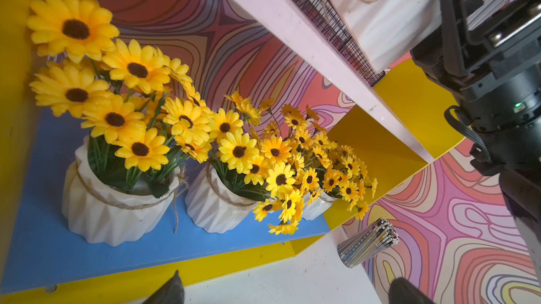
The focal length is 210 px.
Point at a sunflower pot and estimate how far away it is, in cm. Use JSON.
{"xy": [218, 209], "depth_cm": 27.1}
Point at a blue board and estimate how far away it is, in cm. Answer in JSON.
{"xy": [52, 257], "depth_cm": 18.7}
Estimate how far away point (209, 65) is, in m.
0.49
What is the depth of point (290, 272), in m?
0.54
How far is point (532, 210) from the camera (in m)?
0.22
